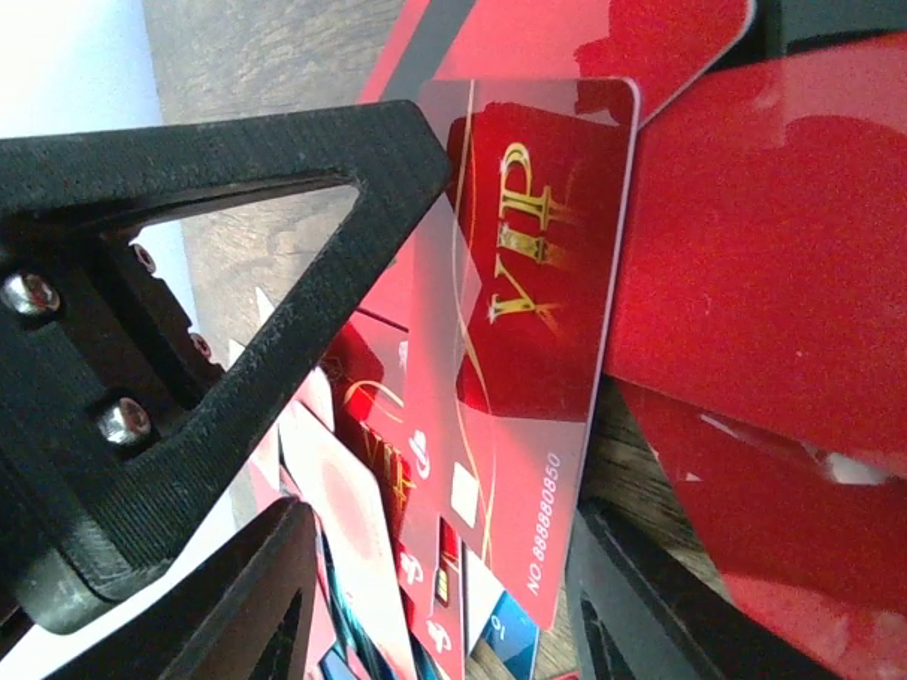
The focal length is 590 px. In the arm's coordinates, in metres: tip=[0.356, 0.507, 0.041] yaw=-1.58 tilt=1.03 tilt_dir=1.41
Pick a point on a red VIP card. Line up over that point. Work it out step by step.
Red VIP card: at (540, 292)
Where the gripper would land: (522, 500)
Gap right in the image ~ 0.002 m
Gap up in the image ~ 0.039 m
Image right, in the arm's axes = (cos(yaw), sin(yaw)) = (cos(-1.58), sin(-1.58)) = (-0.009, -1.000)
Image up, in the arm's axes = (-sin(yaw), cos(yaw)) = (1.000, -0.009)
Move = gap right * image right + gap up * image up = 0.002 * (-0.009, -1.000) + 0.039 * (1.000, -0.009) = (0.039, -0.002) m
Target = tip + move = (0.356, 0.507) + (0.039, -0.002) = (0.395, 0.505) m
Distance to move = sqrt(0.039**2 + (-0.002)**2) = 0.039 m
Lined up before the move (within 0.02 m)? 0.039 >= 0.02, so no
